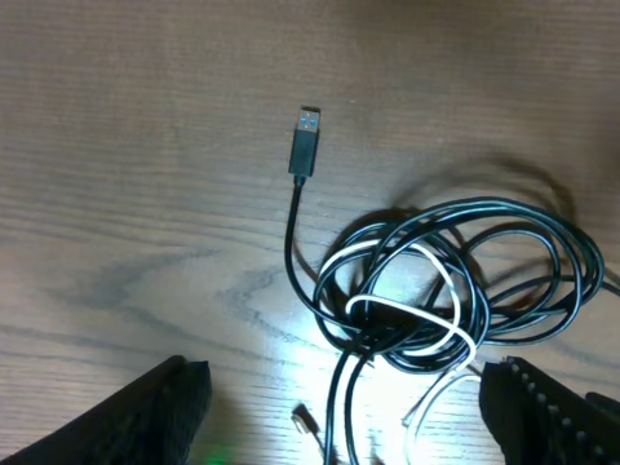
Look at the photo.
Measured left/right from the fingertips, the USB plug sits 3 centimetres to the left.
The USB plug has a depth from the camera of 26 centimetres.
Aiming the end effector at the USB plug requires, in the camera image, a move up.
